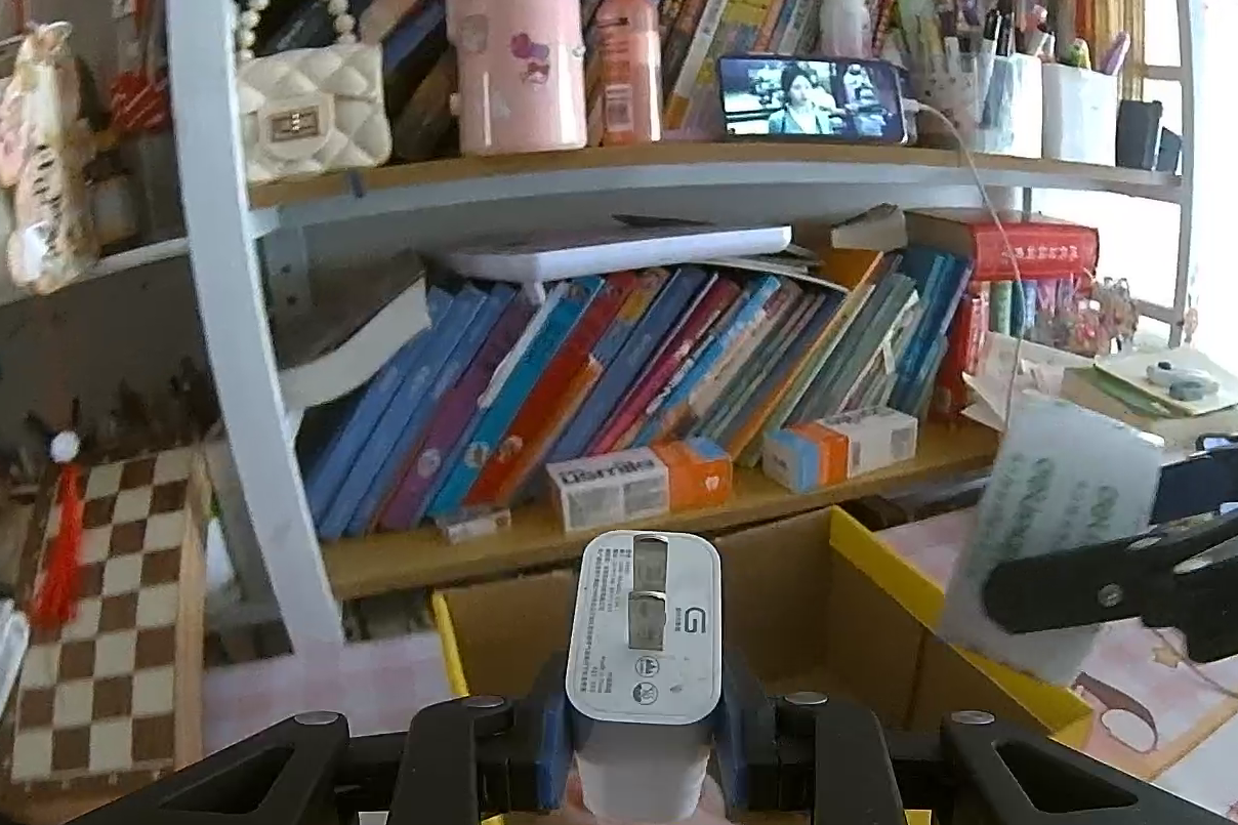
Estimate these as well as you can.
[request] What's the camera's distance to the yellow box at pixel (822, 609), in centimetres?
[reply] About 46.2 centimetres from the camera.
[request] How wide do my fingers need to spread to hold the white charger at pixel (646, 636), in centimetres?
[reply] 2.5 centimetres, roughly.
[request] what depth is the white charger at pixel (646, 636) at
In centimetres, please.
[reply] It's about 12.6 centimetres away.
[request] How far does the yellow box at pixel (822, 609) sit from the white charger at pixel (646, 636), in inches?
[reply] Straight line: 14.0 inches.
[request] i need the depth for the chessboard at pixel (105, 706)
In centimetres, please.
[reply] 35.4 centimetres.
